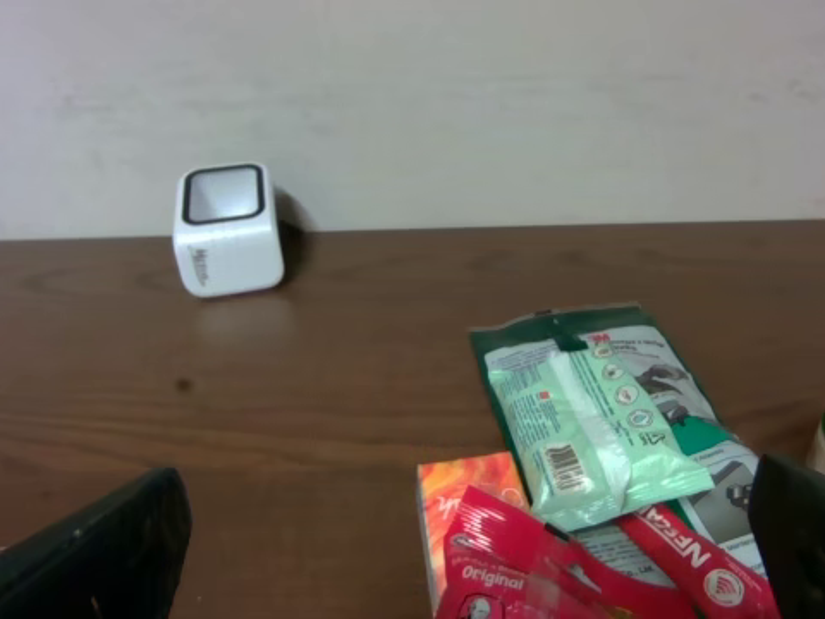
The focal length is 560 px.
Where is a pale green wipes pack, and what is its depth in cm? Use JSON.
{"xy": [604, 463], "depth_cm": 25.9}
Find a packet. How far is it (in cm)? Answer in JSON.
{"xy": [523, 573], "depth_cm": 22.1}
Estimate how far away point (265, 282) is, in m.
0.506
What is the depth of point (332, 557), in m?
0.273
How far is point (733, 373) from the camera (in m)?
0.383
